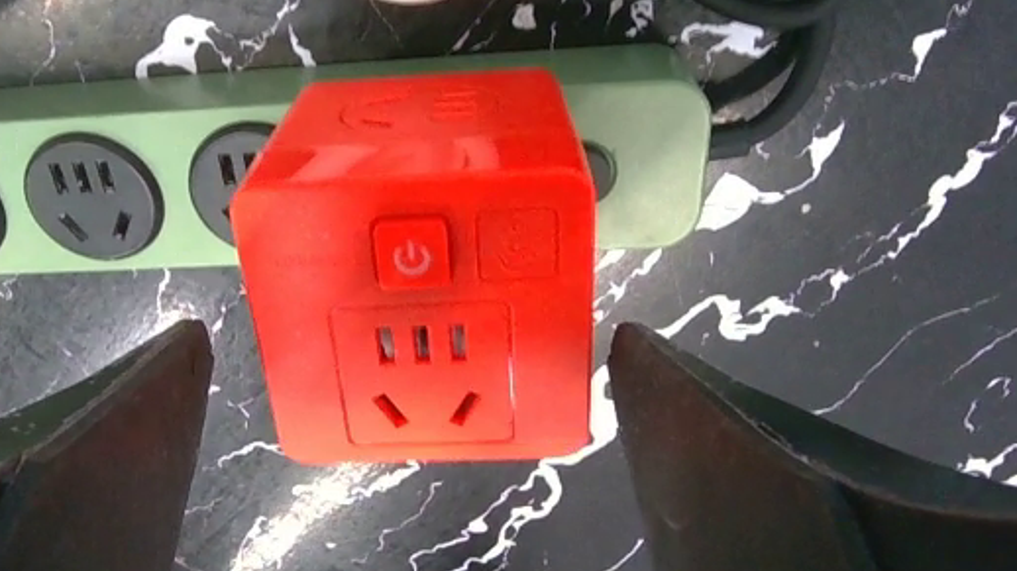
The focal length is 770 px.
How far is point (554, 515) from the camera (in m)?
0.29
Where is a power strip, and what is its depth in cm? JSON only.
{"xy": [635, 101], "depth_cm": 17.8}
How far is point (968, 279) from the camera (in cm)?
22.8
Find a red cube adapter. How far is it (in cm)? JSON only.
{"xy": [413, 212], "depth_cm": 12.7}
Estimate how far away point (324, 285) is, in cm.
13.5
